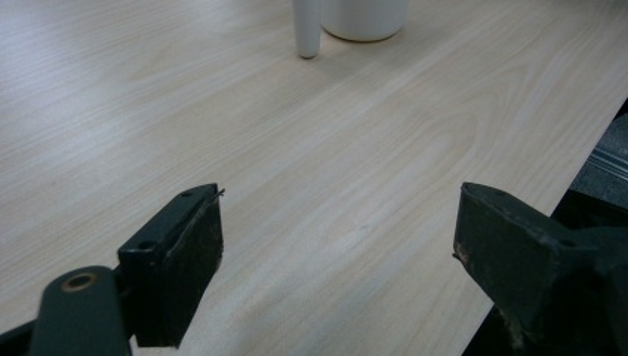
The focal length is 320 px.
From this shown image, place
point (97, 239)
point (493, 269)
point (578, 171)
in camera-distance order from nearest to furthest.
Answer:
point (493, 269), point (97, 239), point (578, 171)

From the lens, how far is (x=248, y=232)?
146 mm

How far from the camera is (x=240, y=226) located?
14.7 cm

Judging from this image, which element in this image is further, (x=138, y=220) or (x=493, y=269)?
(x=138, y=220)

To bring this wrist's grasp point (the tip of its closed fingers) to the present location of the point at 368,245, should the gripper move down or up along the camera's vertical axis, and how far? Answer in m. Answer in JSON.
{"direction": "down", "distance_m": 0.022}

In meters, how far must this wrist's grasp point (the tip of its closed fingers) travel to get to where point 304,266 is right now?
0.040

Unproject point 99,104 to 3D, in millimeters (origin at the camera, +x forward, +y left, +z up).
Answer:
(198, 133, 46)

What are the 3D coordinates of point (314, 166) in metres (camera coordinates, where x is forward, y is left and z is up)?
(0.170, 0.000, 0.006)

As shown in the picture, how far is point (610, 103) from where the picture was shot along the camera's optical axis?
0.684 ft

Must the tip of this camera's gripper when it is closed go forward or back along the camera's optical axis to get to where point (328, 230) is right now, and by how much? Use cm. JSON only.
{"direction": "forward", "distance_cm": 3.3}

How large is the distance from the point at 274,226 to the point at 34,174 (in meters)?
0.129

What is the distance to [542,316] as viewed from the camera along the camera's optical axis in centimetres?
6.8

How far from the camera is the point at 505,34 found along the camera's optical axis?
0.262 meters

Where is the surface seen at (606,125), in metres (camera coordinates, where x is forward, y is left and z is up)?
(0.195, -0.179, 0.032)

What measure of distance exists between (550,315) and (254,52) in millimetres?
230

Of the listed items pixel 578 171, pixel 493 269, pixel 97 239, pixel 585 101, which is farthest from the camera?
pixel 585 101

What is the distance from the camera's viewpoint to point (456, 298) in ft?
0.421

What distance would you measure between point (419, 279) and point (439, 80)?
0.477 feet

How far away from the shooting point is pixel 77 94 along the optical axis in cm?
20.5

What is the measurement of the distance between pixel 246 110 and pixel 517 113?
16.9 centimetres

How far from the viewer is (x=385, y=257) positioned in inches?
5.47

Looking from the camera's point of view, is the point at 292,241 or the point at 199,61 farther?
the point at 199,61

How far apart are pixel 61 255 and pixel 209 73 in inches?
5.51

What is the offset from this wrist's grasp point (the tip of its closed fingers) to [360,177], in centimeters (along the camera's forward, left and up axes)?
(5.3, -1.4, 0.8)

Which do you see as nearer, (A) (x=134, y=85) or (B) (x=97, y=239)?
(B) (x=97, y=239)

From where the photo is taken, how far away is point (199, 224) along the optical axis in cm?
8.0
